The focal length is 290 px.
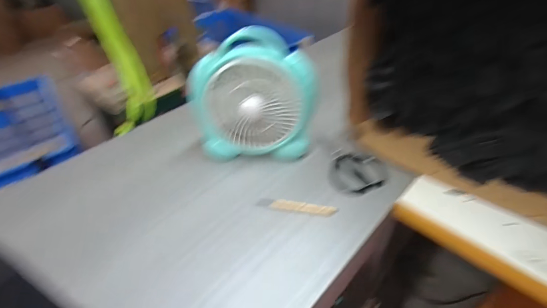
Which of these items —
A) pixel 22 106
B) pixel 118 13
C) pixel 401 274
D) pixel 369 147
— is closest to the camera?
pixel 369 147

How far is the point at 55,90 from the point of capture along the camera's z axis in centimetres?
152.7

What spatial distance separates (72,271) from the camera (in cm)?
45.0

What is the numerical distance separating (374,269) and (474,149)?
1.742 ft

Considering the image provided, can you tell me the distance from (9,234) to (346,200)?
605 mm

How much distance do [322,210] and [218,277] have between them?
208 mm

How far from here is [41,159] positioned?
1.079 meters

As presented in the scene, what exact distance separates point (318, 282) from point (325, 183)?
20.1cm

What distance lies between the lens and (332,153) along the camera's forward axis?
639mm

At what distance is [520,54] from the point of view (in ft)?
1.500

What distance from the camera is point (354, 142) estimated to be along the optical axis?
0.658 m

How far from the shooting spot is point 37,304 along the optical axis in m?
0.410

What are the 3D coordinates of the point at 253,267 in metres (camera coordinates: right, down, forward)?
(-0.032, 0.180, 0.467)

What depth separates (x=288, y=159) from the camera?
0.638 meters

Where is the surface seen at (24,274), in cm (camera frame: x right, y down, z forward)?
(-37.9, 18.3, 44.6)

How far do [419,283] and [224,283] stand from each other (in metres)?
0.926

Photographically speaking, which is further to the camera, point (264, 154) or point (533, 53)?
point (264, 154)

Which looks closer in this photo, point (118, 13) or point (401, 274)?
point (118, 13)

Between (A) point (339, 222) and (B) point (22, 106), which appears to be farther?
(B) point (22, 106)

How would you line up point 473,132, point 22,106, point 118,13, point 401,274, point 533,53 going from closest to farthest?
1. point 533,53
2. point 473,132
3. point 118,13
4. point 401,274
5. point 22,106

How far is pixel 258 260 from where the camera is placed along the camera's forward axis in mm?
475

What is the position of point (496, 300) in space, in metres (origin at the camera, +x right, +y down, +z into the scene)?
(0.533, 0.351, 0.700)

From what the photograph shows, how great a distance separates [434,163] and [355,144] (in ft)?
0.527
